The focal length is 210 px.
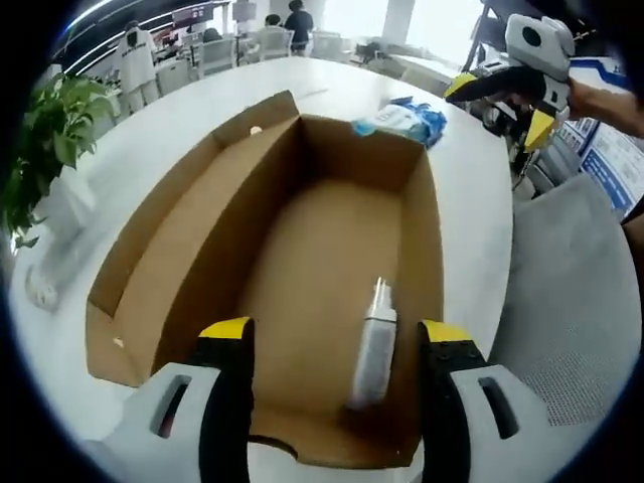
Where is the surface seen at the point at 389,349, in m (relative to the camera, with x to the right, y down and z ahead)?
(0.047, 0.094, 0.149)

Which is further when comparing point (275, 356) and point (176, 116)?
point (176, 116)

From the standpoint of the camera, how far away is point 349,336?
0.580 ft

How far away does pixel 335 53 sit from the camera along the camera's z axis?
2.57m

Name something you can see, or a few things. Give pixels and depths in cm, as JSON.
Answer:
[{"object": "open shoe box", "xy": [303, 272], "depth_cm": 20.8}, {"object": "white bottle", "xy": [374, 347], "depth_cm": 14.9}, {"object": "blue-and-white soft pack", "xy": [403, 120], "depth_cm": 29.7}, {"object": "white table", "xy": [473, 200], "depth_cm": 31.0}]

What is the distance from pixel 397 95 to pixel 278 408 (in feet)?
2.63

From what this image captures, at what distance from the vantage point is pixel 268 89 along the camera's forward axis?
0.51 meters

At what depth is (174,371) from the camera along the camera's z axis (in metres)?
0.05

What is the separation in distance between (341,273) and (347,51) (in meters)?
4.00

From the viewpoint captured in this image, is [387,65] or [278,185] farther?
[387,65]

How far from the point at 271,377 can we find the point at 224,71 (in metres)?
1.12

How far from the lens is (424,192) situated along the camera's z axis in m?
0.20

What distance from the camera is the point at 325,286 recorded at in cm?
20.3

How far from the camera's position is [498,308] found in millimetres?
202

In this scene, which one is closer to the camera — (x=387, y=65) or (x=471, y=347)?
(x=471, y=347)

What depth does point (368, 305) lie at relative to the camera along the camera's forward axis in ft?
0.64

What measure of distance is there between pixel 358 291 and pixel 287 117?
21.6 centimetres

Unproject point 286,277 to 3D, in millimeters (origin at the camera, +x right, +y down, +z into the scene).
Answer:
(-44, 43, 203)
